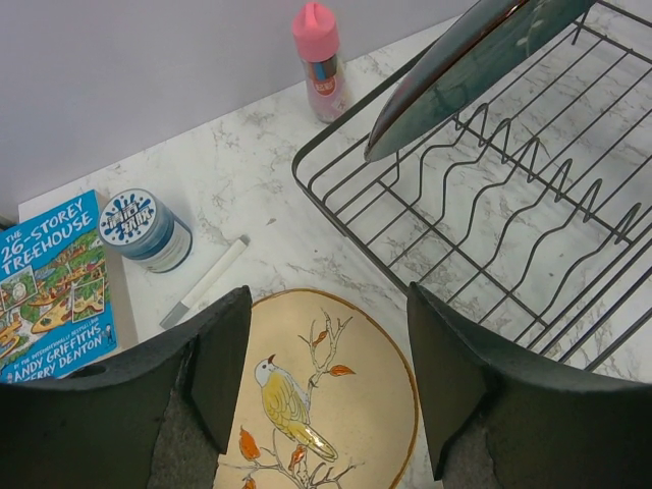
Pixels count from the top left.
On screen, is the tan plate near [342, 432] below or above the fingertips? Below.
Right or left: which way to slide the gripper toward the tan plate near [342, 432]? Right.
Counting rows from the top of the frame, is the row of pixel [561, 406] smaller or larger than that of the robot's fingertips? Larger.
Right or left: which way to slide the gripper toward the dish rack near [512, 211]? Right.
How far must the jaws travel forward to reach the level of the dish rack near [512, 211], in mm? 199 mm.
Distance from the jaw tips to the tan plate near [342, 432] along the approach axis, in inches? 0.4 in.
